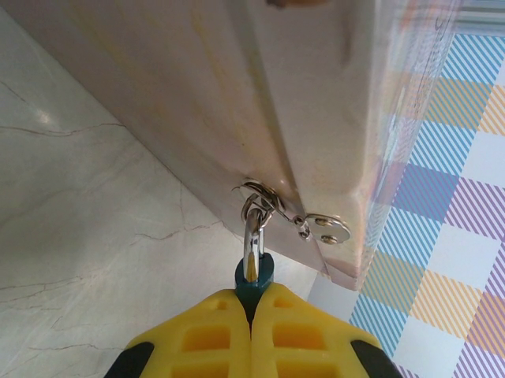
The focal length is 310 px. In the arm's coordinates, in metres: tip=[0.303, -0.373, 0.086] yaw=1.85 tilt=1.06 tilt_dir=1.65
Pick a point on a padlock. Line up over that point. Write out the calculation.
Padlock: pixel (254, 276)
Spot straight below the gripper: (104, 233)
Error right in the image ≈ 0.002 m
Error up in the image ≈ 0.012 m, ignoring height (the point only appears below the landing spot because of the viewpoint)
Image right, in the arm's axes = (cos(yaw), sin(yaw)) = (cos(1.85), sin(1.85)) = (-0.276, 0.961)
Image up, in the arm's axes = (-sin(yaw), cos(yaw)) = (-0.961, -0.276)
Move = error right × image right + error up × image up = 0.002 × (-0.276, 0.961) + 0.012 × (-0.961, -0.276) = (-0.012, -0.001) m
New position = tip + move = (0.303, -0.373) + (-0.012, -0.001) = (0.291, -0.374) m
Distance to move = √((-0.012)² + (-0.001)²) = 0.012 m
Lined up before the move (within 0.02 m)? 0.012 < 0.02, so yes
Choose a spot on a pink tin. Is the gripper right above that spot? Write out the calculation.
Pink tin: pixel (276, 94)
Spot straight below the gripper: (104, 233)
Error right in the image ≈ 0.005 m
Error up in the image ≈ 0.064 m
Image right, in the arm's axes = (cos(yaw), sin(yaw)) = (cos(1.85), sin(1.85)) = (-0.276, 0.961)
Image up, in the arm's axes = (-sin(yaw), cos(yaw)) = (-0.961, -0.276)
Move = error right × image right + error up × image up = 0.005 × (-0.276, 0.961) + 0.064 × (-0.961, -0.276) = (-0.063, -0.013) m
New position = tip + move = (0.303, -0.373) + (-0.063, -0.013) = (0.240, -0.386) m
Distance to move = √((-0.063)² + (-0.013)²) = 0.064 m
Lined up (within 0.02 m)? 0.064 ≥ 0.02, so no
